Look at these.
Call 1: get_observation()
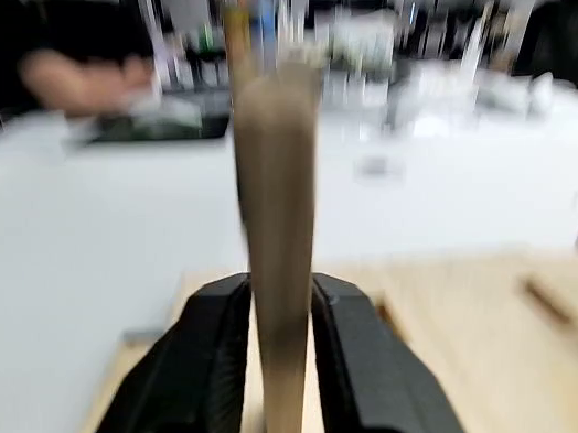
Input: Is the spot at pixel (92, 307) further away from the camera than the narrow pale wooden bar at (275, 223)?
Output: yes
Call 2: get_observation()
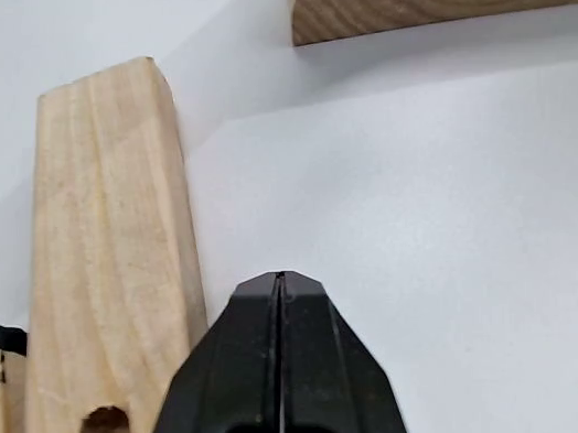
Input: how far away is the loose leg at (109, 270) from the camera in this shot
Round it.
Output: about 4 in
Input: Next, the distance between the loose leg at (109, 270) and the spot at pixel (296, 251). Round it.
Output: about 2 in
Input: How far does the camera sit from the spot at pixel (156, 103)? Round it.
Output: about 5 in
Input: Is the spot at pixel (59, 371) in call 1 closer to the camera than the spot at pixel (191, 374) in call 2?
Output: no
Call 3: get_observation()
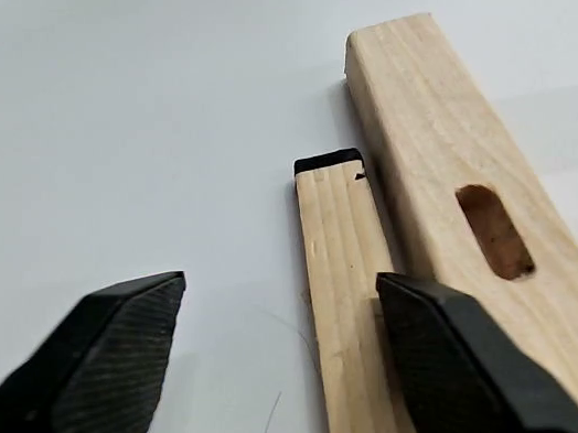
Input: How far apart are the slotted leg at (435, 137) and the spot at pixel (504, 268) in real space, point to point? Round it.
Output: about 2 in
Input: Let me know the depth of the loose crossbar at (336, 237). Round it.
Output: about 4 in
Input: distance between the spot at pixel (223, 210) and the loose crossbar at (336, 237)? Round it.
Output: about 2 in
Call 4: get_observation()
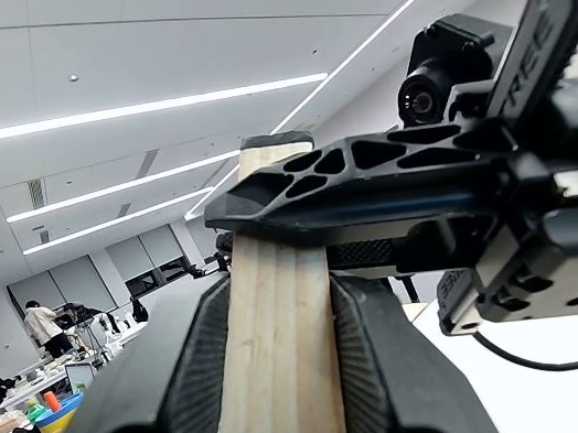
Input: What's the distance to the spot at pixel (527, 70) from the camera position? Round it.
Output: about 4 in
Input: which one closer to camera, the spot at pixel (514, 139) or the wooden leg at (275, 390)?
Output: the wooden leg at (275, 390)
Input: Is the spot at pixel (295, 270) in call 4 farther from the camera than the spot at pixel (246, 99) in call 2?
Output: no
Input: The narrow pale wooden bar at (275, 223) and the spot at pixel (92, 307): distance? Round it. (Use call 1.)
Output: about 7 in
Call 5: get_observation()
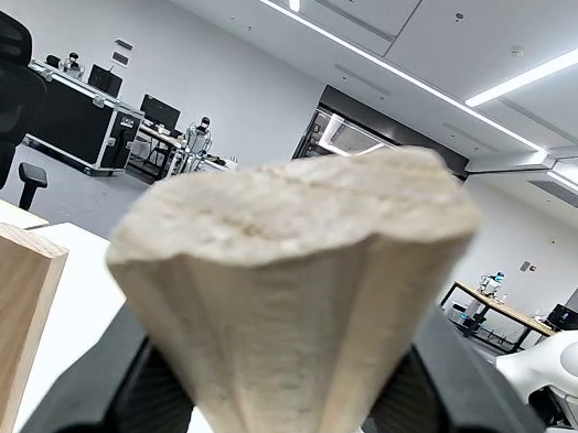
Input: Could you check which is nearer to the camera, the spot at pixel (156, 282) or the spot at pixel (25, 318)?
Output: the spot at pixel (156, 282)
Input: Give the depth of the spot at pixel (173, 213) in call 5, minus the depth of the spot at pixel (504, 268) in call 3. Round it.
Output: -2 in
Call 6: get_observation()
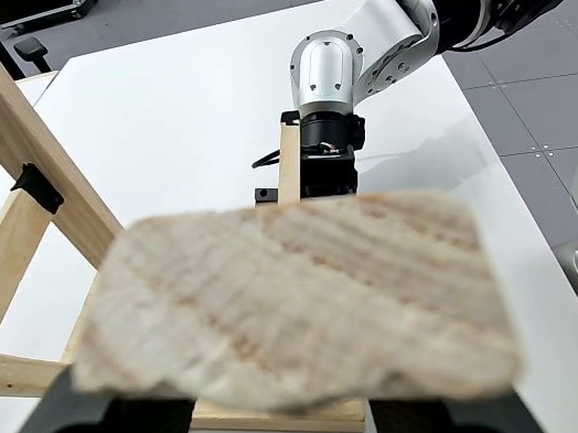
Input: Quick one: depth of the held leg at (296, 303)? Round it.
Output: about 2 in
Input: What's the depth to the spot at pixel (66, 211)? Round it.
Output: about 8 in
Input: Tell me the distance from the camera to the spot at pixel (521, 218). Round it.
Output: about 12 in
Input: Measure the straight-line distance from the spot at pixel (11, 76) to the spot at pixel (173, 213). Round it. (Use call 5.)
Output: about 70 in
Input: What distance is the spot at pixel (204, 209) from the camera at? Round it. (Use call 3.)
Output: about 5 in
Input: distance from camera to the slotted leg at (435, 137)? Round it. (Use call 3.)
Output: about 5 in
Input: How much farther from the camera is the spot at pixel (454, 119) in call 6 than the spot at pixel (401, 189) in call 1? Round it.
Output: 3 in
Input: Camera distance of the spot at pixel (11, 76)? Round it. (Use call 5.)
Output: about 54 in
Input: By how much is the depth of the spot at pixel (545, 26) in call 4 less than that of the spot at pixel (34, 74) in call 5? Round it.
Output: 52 in
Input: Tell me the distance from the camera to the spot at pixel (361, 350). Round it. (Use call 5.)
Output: about 2 in
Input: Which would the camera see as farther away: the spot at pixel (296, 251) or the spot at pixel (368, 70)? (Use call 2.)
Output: the spot at pixel (368, 70)
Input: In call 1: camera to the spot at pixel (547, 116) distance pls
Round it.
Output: about 23 in
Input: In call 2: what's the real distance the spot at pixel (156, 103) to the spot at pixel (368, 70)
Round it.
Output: about 3 in
